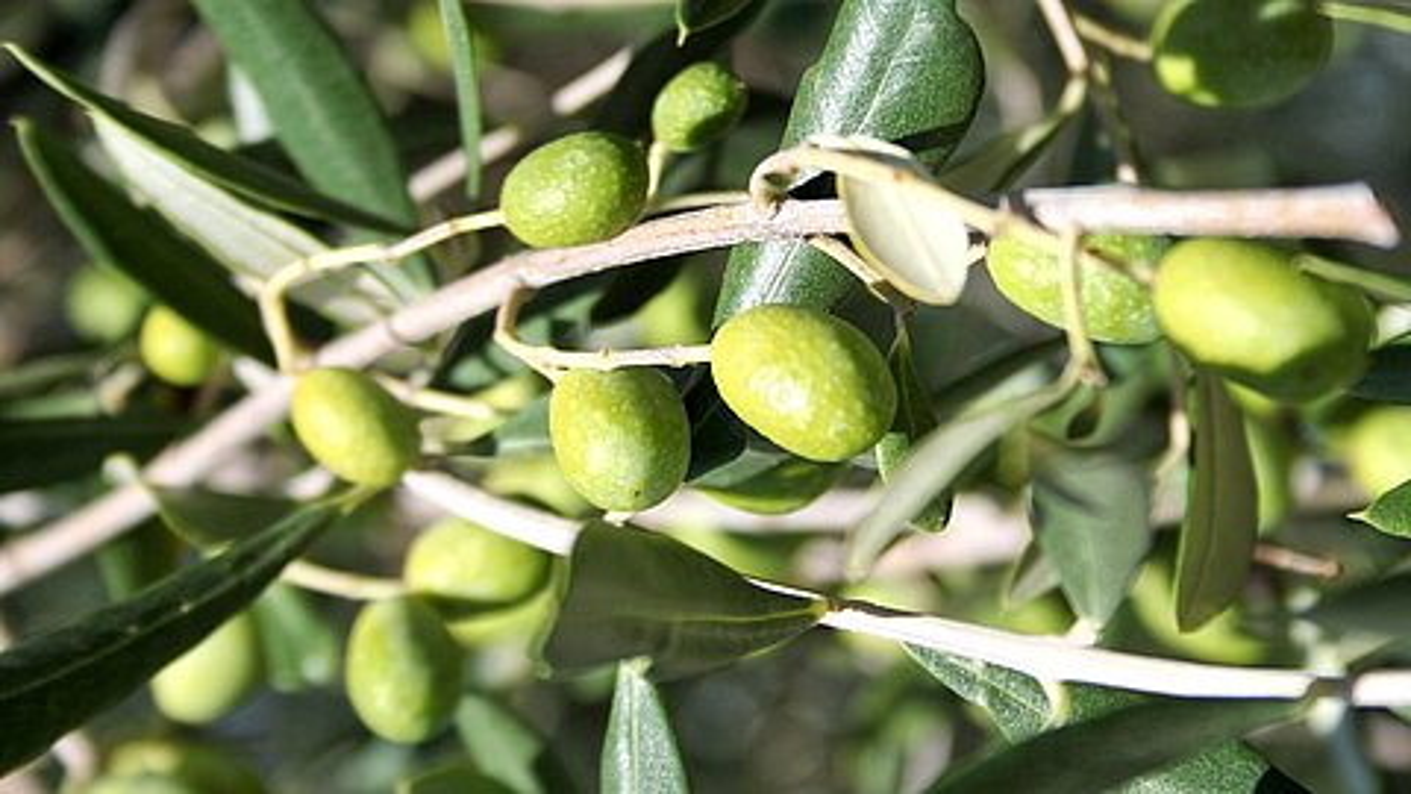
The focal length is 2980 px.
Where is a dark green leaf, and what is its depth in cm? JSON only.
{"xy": [662, 607], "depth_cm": 27.0}
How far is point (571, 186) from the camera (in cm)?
28.2
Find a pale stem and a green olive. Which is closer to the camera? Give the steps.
Pale stem: pixel (583, 357), depth ≈ 28.4 cm
Green olive: pixel (1262, 319), depth ≈ 24.3 cm
Compare the depths: 24.3 < 28.4
Answer: green olive
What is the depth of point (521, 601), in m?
0.360
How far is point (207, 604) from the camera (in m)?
0.314
